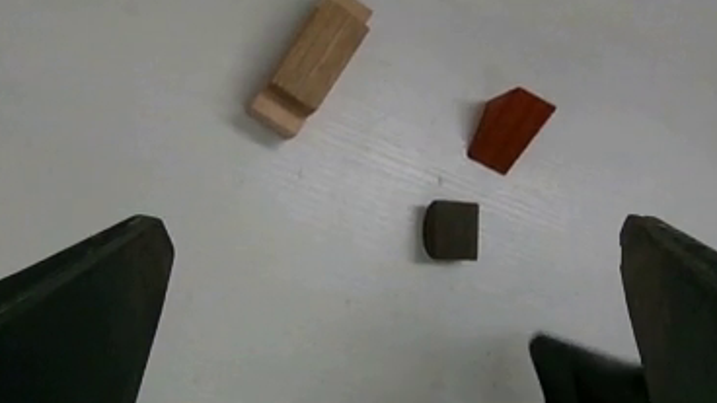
<question>To pick up the dark brown block at (451, 222), how wide is it across?</question>
<answer>Maybe 3.3 cm.</answer>
<question>Does the width of the reddish-brown arch block at (513, 117) exceed 5.6 cm?</question>
<answer>No.</answer>
<question>Need to know how long the reddish-brown arch block at (513, 117) is before moving on.</question>
<answer>I'd put the reddish-brown arch block at (513, 117) at 5.5 cm.</answer>
<question>How far would I have to move to get from the reddish-brown arch block at (513, 117) to the dark brown block at (451, 222) in a straight line?</question>
<answer>7.6 cm</answer>
